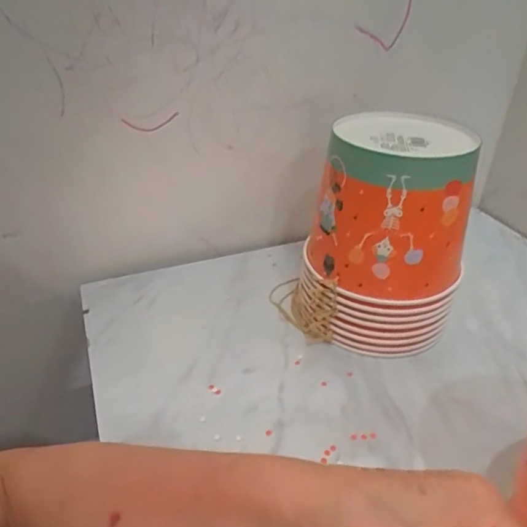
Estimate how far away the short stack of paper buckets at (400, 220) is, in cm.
46.6
